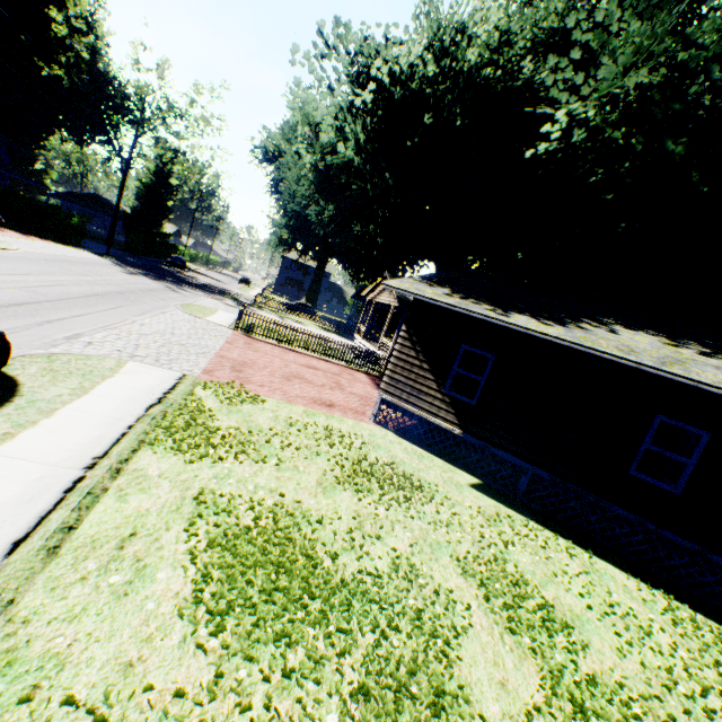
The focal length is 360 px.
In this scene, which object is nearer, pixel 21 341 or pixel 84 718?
pixel 84 718

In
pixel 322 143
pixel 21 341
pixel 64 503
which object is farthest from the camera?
pixel 322 143

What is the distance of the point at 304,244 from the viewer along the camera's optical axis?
5934cm

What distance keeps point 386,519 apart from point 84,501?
15.5 feet

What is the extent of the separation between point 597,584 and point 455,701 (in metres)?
5.12

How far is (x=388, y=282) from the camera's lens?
1116 cm

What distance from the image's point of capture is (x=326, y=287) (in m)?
75.1

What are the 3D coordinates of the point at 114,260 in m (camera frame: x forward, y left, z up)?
(33.00, 22.53, 9.23)

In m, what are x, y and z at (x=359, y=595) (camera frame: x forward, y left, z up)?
(4.72, 0.02, -3.06)

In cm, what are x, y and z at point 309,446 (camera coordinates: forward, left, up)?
(876, 125, -207)

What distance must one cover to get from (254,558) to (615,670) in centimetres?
530

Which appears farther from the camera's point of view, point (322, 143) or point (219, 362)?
point (322, 143)

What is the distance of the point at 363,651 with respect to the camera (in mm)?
4027

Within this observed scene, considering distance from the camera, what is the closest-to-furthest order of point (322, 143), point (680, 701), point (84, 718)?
point (84, 718) → point (680, 701) → point (322, 143)

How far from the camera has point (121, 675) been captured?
3.03 m

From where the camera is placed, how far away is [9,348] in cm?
663

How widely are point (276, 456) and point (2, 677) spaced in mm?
4993

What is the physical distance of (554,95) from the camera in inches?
439

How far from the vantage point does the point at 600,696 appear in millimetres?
4535

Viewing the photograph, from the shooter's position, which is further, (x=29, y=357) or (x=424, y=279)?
(x=424, y=279)

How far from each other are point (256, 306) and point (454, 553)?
34.9 m

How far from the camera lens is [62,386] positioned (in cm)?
716

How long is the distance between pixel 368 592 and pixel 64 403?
6.23 meters
